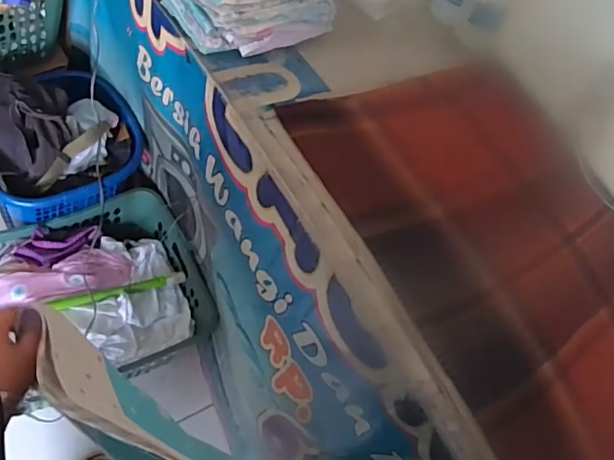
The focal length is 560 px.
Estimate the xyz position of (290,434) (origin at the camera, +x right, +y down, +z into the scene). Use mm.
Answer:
(-19, 378, 991)

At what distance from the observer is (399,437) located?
0.736m

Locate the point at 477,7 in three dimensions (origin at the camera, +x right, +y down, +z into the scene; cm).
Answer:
(38.3, -46.2, 109.2)

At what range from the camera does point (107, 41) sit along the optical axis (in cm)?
119.5

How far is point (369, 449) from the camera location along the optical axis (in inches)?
31.97

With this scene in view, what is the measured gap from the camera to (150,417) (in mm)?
552

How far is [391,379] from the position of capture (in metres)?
0.696

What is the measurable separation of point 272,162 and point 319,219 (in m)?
0.109

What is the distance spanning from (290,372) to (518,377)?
15.51 inches

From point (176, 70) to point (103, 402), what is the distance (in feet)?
2.162

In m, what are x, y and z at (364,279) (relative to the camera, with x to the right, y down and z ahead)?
(0.076, 0.064, 0.723)

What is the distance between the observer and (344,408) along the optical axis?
830 mm

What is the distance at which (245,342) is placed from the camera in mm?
1052

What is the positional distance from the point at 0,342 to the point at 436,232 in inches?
24.28

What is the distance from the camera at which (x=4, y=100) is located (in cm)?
108.7

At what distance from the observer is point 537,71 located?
41.56 inches
